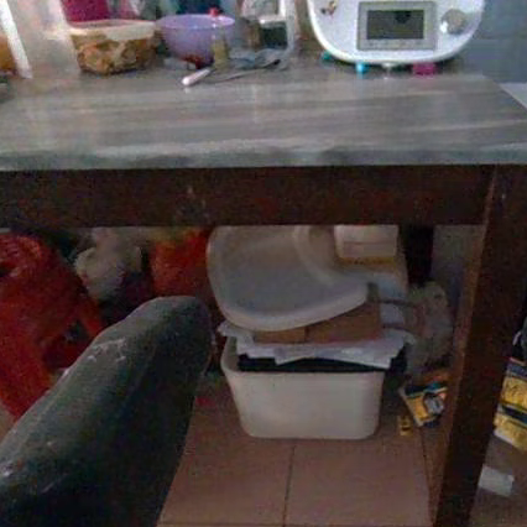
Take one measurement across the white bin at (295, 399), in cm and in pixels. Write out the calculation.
Actual size ≈ 30.2 cm
Opposite edges: (229, 385), (378, 417)
Apparent size = √((378 − 229)² + (417 − 385)²) = 152 px
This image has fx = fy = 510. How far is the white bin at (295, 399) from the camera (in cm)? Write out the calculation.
Depth = focal length × actual size / apparent size = 510 × 30.2 / 152 = 101.3 cm
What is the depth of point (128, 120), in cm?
57.1
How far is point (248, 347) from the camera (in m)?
0.93
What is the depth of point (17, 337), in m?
0.74
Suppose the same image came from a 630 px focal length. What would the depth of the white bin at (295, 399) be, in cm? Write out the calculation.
Depth = focal length × actual size / apparent size = 630 × 30.2 / 152 = 125.2 cm
